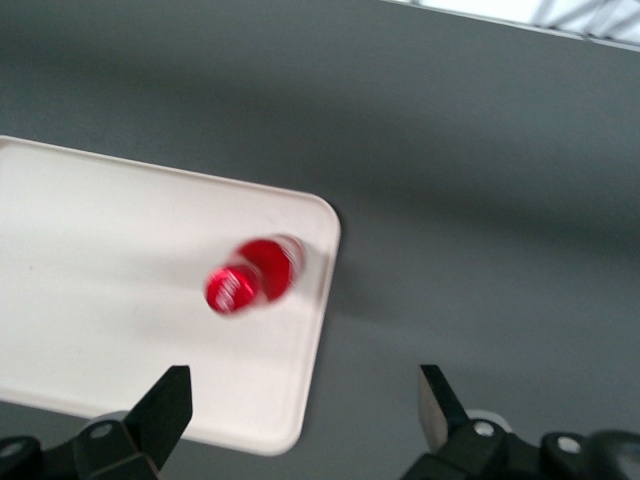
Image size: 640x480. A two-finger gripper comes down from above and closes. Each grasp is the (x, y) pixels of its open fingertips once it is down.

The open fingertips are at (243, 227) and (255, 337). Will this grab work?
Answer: Yes

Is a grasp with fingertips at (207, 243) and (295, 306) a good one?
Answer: Yes

